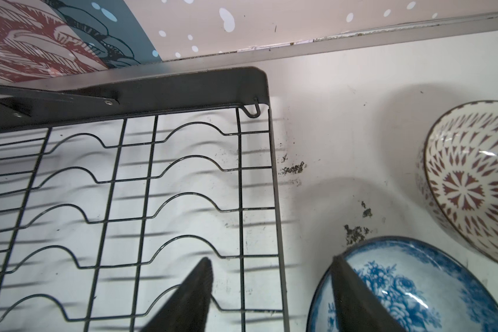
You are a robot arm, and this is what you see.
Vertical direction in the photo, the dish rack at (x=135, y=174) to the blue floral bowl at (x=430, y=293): down.
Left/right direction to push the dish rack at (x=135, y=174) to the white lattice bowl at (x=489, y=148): right.
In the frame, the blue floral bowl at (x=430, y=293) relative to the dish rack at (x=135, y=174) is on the right.
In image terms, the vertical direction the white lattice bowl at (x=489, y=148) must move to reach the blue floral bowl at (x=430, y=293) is down.
